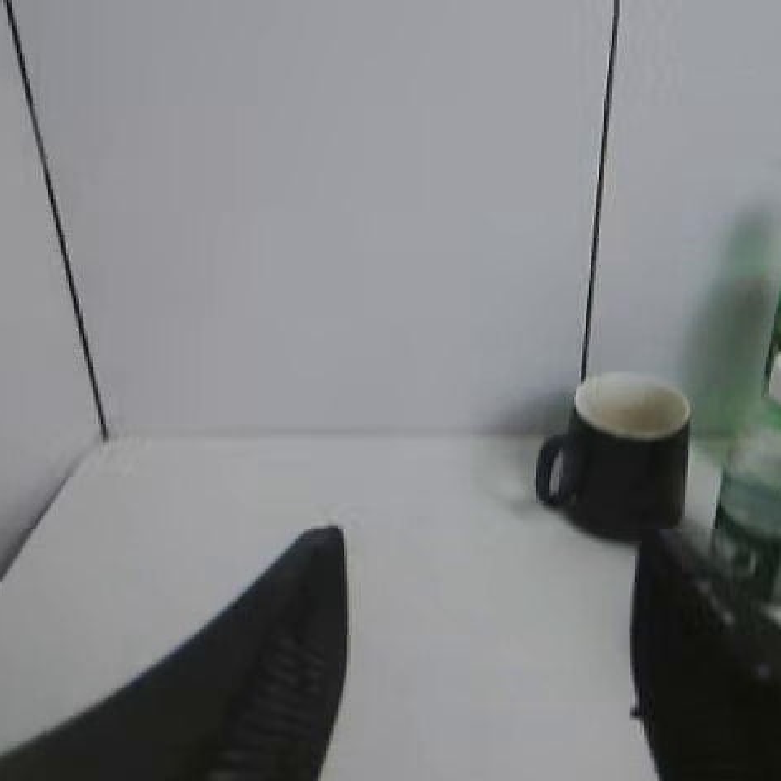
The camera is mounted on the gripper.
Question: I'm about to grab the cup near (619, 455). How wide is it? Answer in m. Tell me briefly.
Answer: Somewhere near 0.103 m.

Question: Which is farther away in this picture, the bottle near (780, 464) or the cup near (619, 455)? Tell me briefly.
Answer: It would be the cup.

